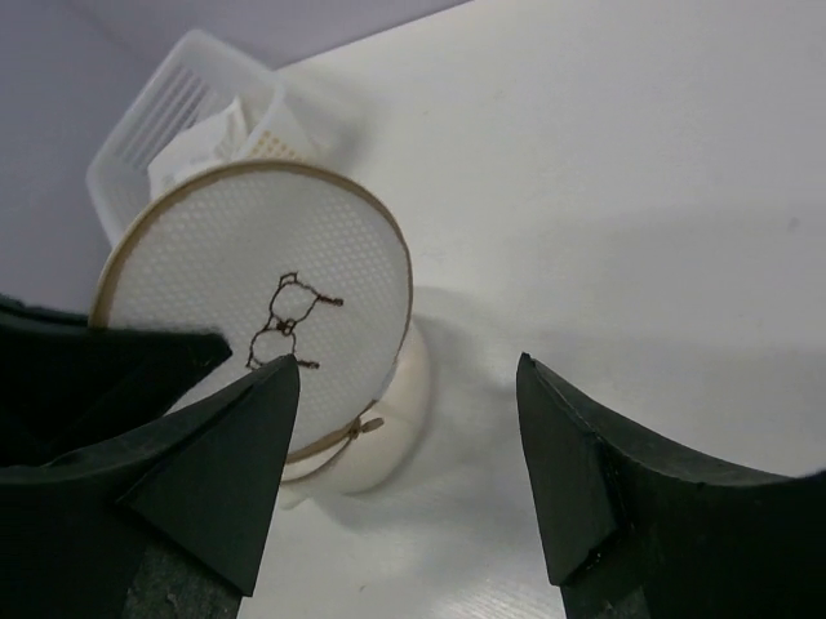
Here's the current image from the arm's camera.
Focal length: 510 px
Question: What's the approach distance from the fingertips to the round lid at (279, 257)?
a: 35.6 centimeters
b: 18.3 centimeters
c: 9.4 centimeters
Answer: c

Question: Relative to my fingertips, how far to the side is the round lid at (279, 257)?
a: 6.5 centimeters left
b: 6.5 centimeters right
Answer: a

